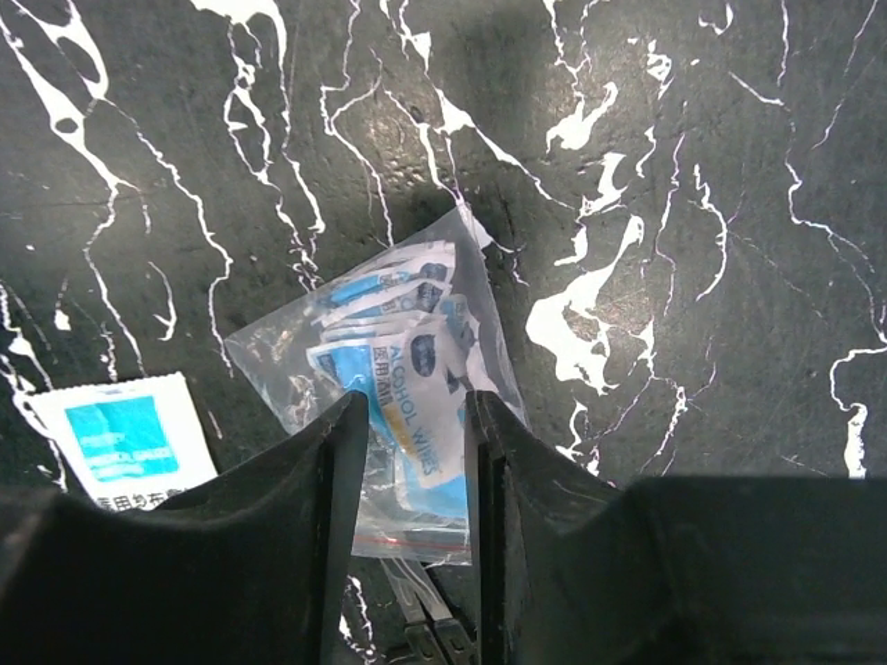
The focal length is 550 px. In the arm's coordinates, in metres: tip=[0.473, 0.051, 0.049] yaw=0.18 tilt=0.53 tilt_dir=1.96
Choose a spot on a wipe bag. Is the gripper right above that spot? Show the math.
Wipe bag: pixel (402, 331)
Going straight down, the gripper lands at: (414, 399)
Gap right in the image ≈ -0.004 m
Gap up in the image ≈ 0.019 m
Image right, in the arm's axes = (cos(yaw), sin(yaw)) = (cos(0.18), sin(0.18)) = (0.984, 0.179)
Image up, in the arm's axes = (-sin(yaw), cos(yaw)) = (-0.179, 0.984)
Move = gap right · image right + gap up · image up = -0.004 · (0.984, 0.179) + 0.019 · (-0.179, 0.984) = (-0.007, 0.018) m
New position = tip + move = (0.473, 0.051) + (-0.007, 0.018) = (0.466, 0.069) m
Length of the move = √((-0.007)² + 0.018²) = 0.019 m
Lined up (within 0.02 m)? 0.019 < 0.02, so yes
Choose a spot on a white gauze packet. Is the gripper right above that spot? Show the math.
White gauze packet: pixel (130, 439)
Going straight down, the gripper lands at: (414, 399)
Gap right in the image ≈ -0.111 m
Gap up in the image ≈ -0.039 m
Image right, in the arm's axes = (cos(yaw), sin(yaw)) = (cos(0.18), sin(0.18)) = (0.984, 0.179)
Image up, in the arm's axes = (-sin(yaw), cos(yaw)) = (-0.179, 0.984)
Move = gap right · image right + gap up · image up = -0.111 · (0.984, 0.179) + (-0.039) · (-0.179, 0.984) = (-0.102, -0.058) m
New position = tip + move = (0.473, 0.051) + (-0.102, -0.058) = (0.371, -0.007) m
Length of the move = √((-0.102)² + (-0.058)²) = 0.117 m
Lined up (within 0.02 m)? 0.117 ≥ 0.02, so no
